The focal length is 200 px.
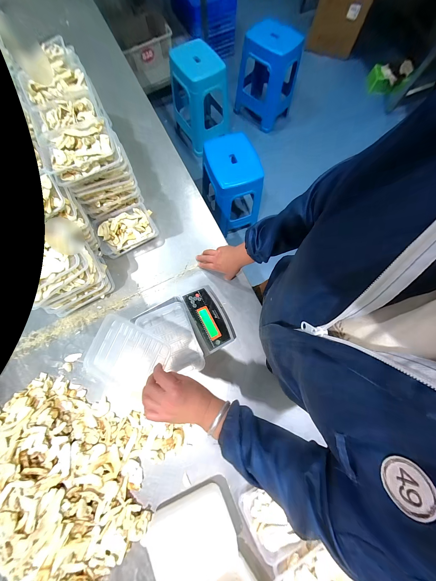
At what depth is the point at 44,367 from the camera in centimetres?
60.3

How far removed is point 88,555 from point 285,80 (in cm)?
253.8

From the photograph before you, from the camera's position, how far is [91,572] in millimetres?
476

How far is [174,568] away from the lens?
460mm

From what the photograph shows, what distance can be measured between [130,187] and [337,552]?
2.749 ft

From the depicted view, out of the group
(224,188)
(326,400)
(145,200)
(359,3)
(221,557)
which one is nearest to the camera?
(326,400)

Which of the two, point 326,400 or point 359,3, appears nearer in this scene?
point 326,400

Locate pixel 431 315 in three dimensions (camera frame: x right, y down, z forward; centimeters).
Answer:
(14.2, 1.7, 13.3)

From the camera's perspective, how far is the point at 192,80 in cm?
129.9

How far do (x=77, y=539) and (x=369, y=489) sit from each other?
66.7 centimetres

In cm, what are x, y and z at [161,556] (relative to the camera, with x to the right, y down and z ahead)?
(-13.4, 62.5, 46.9)

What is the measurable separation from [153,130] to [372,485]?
3.667 feet

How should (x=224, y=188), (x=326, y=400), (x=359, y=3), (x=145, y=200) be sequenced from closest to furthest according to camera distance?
(x=326, y=400) → (x=145, y=200) → (x=224, y=188) → (x=359, y=3)

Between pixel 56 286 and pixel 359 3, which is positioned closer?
pixel 56 286

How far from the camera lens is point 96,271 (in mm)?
568

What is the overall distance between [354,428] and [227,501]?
55.6cm

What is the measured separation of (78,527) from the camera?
0.46 meters

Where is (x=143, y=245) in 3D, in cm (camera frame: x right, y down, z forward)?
(-25.9, -15.8, 69.3)

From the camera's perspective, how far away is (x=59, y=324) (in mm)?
635

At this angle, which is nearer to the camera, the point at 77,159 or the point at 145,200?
the point at 77,159

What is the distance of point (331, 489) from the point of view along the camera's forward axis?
24.6 centimetres

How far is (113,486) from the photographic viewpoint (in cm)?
49.5

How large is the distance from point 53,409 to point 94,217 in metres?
0.57
